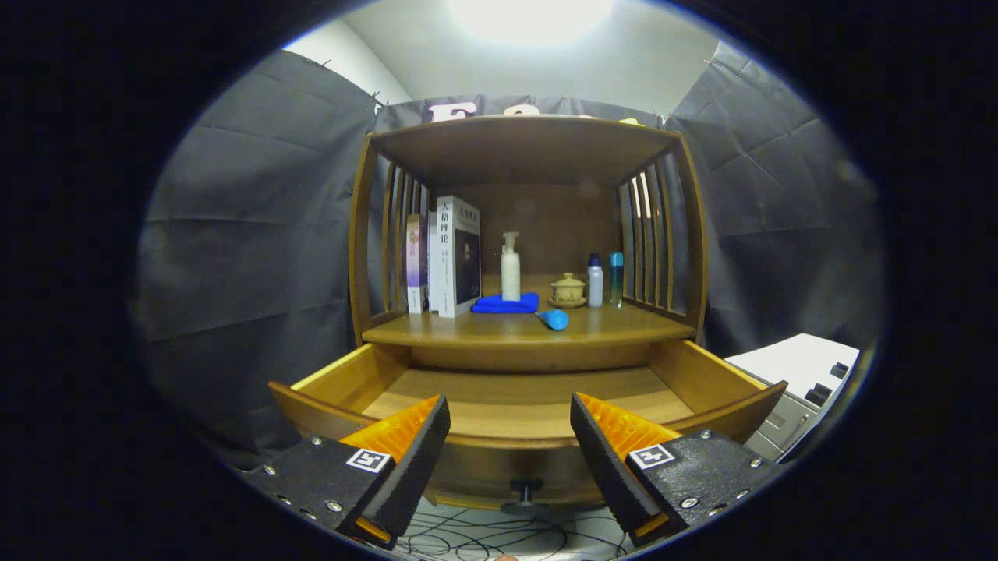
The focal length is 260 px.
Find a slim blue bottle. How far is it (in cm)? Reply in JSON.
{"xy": [616, 278], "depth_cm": 56.7}
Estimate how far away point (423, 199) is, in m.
0.618
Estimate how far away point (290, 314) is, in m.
0.693
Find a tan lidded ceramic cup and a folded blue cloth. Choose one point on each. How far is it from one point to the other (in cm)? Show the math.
Tan lidded ceramic cup: at (568, 290), depth ≈ 54.1 cm
Folded blue cloth: at (507, 304), depth ≈ 53.4 cm
Gap in the image plane ≈ 13.6 cm
Depth gap = 54.1 - 53.4 = 0.7 cm
Total distance = √(gap in the image plane² + depth gap²) = √(13.6² + 0.7²) = 13.6 cm
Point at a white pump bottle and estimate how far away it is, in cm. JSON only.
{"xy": [511, 269], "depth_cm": 57.0}
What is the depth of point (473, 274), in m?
0.588
